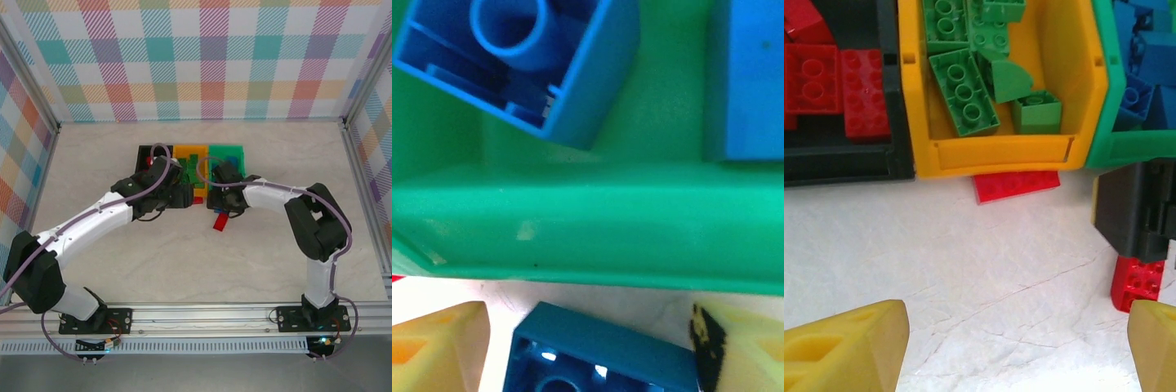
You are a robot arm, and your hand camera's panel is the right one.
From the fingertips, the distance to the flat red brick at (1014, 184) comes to 5.9 in.
